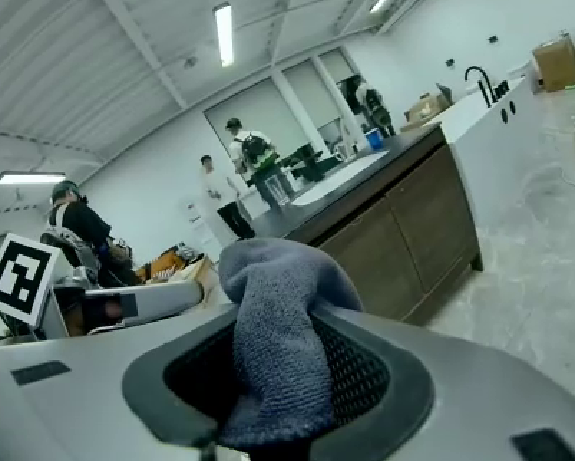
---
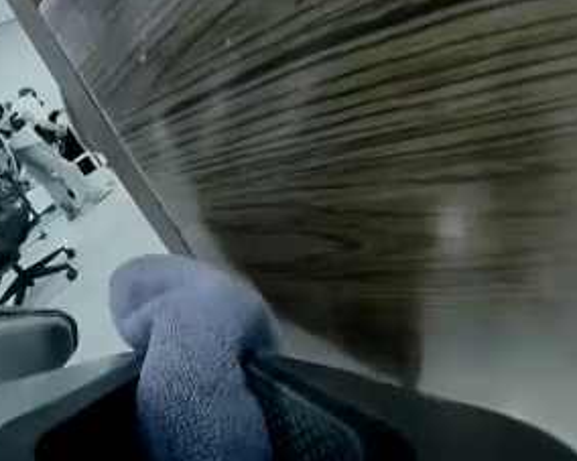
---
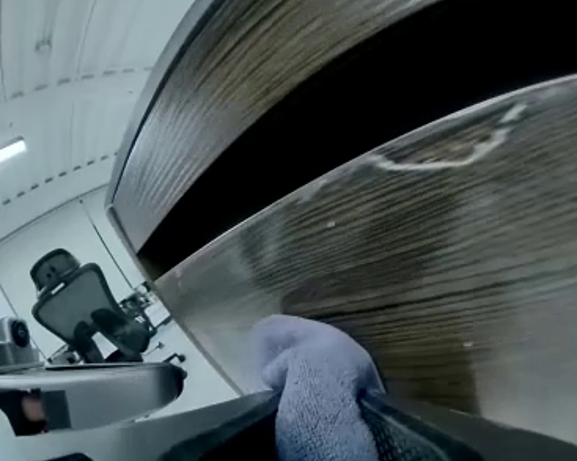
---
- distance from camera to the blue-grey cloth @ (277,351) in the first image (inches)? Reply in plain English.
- 3.1 in or so.
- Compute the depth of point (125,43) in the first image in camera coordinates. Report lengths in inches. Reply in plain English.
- Its depth is about 55.5 in.
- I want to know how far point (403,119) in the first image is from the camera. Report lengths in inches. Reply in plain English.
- 162.7 in, roughly.
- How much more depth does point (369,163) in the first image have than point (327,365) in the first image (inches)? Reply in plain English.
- Looks like 27.3 in.
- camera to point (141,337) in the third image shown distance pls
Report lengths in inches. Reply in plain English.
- Depth: 54.8 in.
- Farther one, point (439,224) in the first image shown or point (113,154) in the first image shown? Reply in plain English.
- I'd go with point (113,154) in the first image shown.
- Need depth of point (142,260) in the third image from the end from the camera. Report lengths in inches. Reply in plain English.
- It's about 147.4 in away.
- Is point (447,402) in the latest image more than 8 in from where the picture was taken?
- No
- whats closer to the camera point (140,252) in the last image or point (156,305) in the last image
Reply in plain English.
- Should be point (140,252) in the last image.
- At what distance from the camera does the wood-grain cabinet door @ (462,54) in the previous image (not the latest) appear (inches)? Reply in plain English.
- Around 2.1 in.
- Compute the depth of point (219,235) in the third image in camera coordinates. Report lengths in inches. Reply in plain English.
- Maybe 5.4 in.
